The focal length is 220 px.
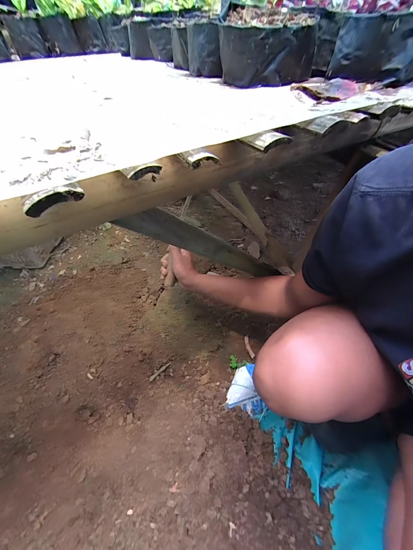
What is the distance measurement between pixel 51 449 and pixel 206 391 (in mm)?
373

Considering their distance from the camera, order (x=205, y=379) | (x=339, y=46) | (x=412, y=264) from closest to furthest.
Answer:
(x=412, y=264) → (x=339, y=46) → (x=205, y=379)

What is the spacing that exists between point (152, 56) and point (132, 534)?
3.349 feet

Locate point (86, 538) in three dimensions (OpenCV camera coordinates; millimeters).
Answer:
(-214, 470, 390)

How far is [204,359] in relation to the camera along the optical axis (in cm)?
61.4

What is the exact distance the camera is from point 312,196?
3.761 ft

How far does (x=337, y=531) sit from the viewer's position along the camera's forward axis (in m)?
0.393

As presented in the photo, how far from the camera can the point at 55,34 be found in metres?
0.685

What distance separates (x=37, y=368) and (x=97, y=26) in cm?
107.7

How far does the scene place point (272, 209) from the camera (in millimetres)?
1043

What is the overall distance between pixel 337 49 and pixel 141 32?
1.578 feet

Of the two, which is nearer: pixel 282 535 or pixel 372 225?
pixel 372 225

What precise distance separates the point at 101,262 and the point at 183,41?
66.6cm

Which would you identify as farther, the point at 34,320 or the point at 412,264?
the point at 34,320

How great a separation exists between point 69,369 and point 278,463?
0.555 meters

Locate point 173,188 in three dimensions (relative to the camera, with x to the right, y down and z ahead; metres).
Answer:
(-0.033, -0.086, 0.217)

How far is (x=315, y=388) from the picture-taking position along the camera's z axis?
249 mm

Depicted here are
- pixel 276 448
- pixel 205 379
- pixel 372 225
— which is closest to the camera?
pixel 372 225

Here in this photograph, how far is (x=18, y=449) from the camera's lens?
19.48 inches

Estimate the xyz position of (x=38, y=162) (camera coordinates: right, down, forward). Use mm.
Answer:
(-117, -79, 153)

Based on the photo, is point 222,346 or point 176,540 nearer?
point 176,540

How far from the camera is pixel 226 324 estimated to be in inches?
26.26

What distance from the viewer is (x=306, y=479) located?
45.7cm
